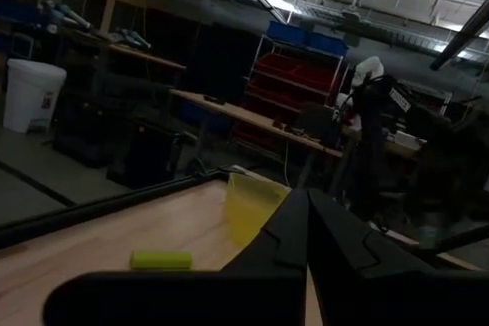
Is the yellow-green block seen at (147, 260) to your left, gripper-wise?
Yes.
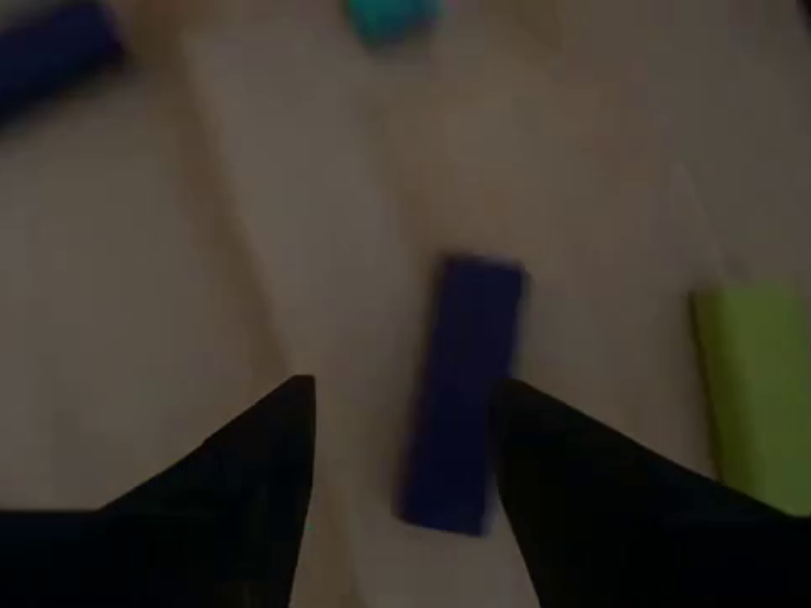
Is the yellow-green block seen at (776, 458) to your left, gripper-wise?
No.
